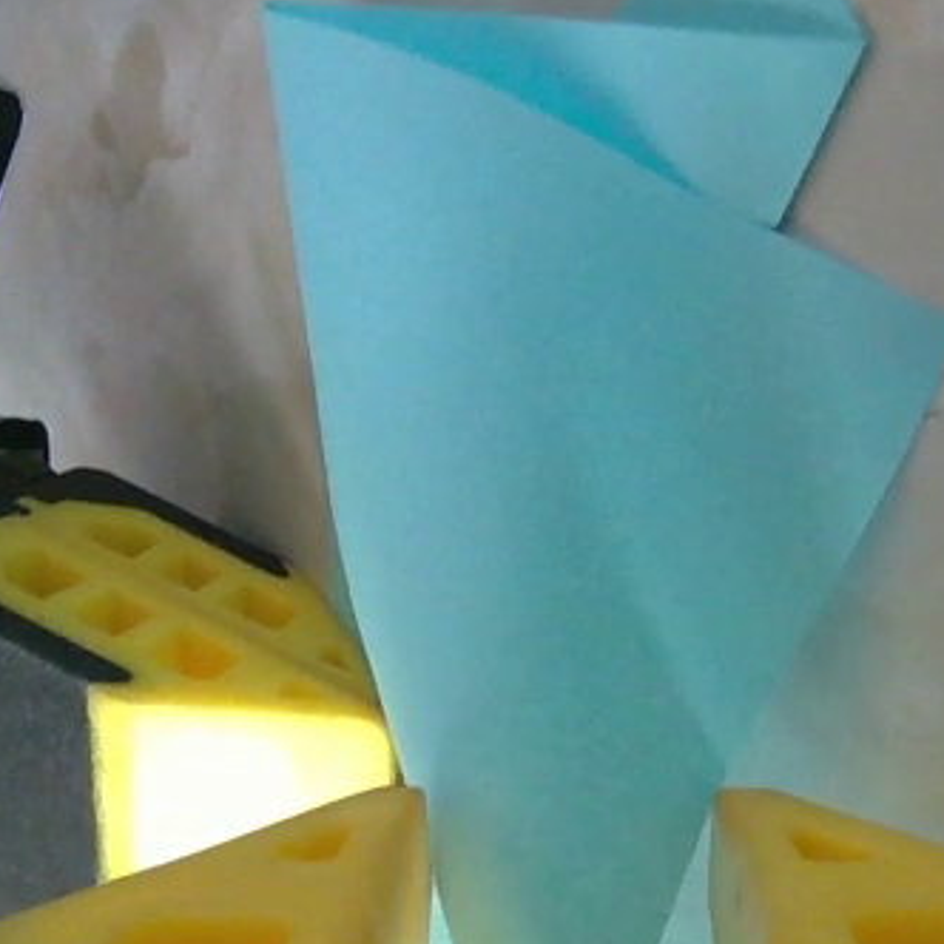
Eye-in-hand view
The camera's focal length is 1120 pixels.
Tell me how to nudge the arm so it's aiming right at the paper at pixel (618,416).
Right by 0.5 centimetres, up by 2.5 centimetres

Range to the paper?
10.9 centimetres

